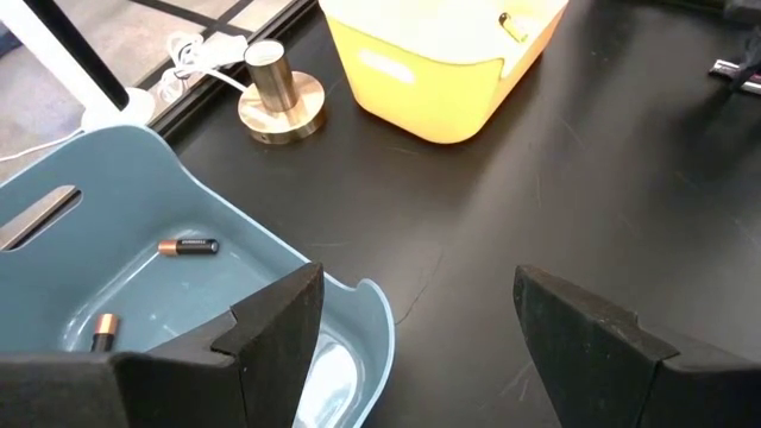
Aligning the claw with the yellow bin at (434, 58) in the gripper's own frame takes 0.033 m right and 0.072 m up.
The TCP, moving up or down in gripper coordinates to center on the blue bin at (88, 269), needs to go 0.100 m down.
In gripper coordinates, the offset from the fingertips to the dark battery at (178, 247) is 0.203 m left, 0.094 m down and 0.231 m forward.
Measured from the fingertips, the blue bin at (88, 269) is 0.350 m away.
